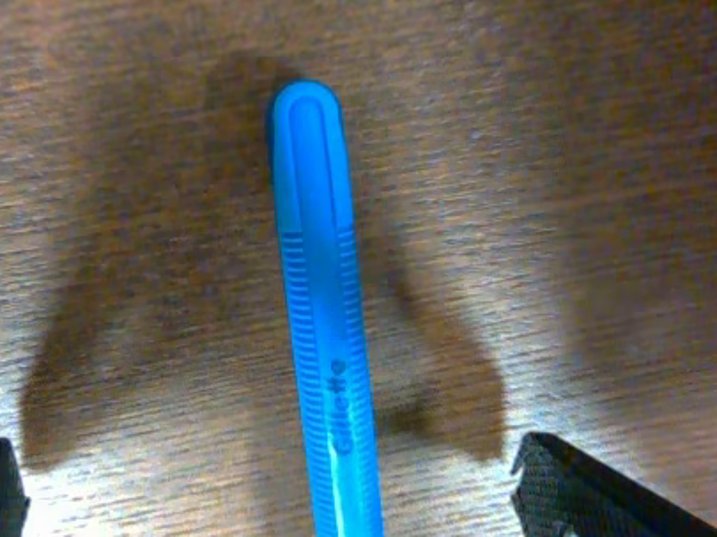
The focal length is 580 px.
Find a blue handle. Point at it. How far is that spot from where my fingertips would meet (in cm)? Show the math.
Where the fingertips would meet: pixel (270, 466), depth ~ 9.5 cm
Blue handle: pixel (307, 137), depth ~ 7.7 cm
Forward = object depth - fingertip depth = 7.7 - 9.5 = -1.8 cm
Right of the fingertips ~ 0.5 cm
Down from the fingertips ~ -5.0 cm
Total distance = sqrt(forward**2 + right**2 + down**2) = sqrt((-1.8)**2 + 0.5**2 + (-5.0)**2) = 5.3 cm
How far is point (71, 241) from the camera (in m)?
0.091
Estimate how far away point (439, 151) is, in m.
0.088
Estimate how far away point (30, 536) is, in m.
0.106
